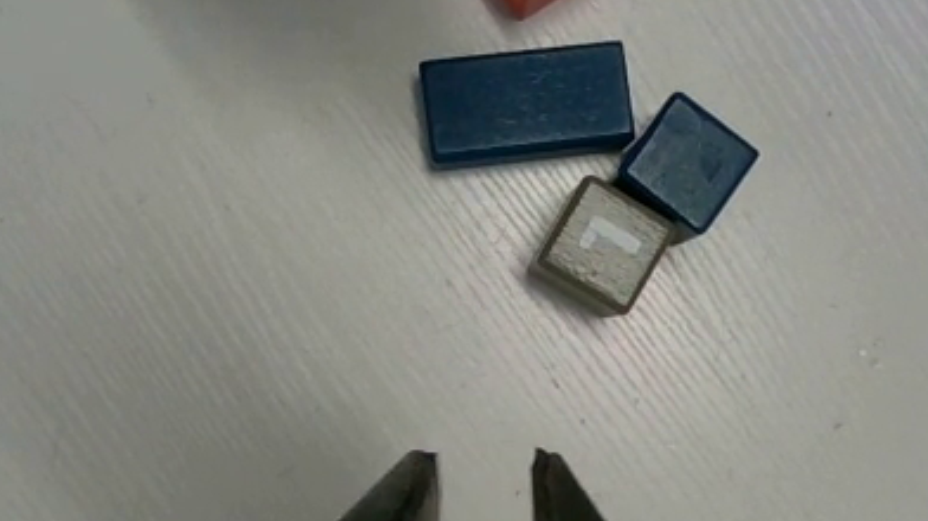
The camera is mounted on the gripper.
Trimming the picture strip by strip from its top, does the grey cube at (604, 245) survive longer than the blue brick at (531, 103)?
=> Yes
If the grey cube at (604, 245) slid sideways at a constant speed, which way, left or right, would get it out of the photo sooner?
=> Right
